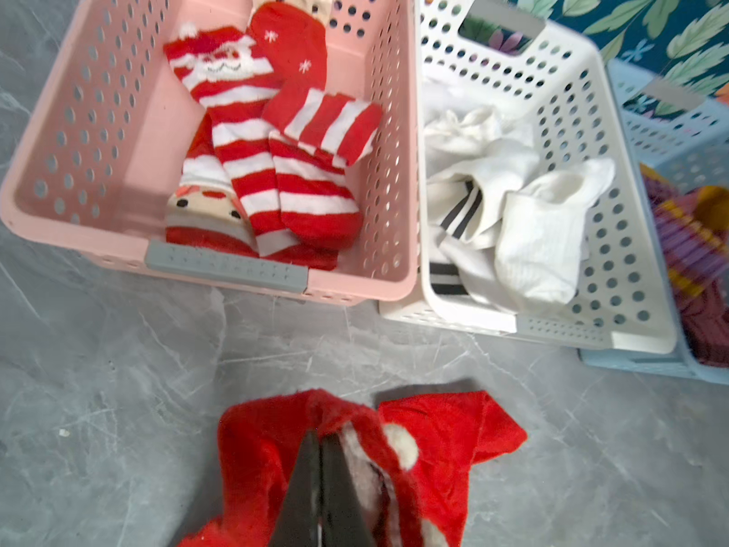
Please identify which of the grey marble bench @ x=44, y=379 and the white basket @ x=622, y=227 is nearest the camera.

The grey marble bench

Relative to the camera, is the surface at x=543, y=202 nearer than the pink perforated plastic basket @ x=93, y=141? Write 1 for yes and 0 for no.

0

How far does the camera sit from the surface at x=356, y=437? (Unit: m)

0.090 metres

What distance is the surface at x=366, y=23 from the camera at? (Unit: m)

0.312 metres

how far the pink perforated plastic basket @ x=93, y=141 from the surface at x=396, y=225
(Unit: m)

0.199 metres

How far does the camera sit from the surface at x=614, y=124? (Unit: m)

0.316 metres

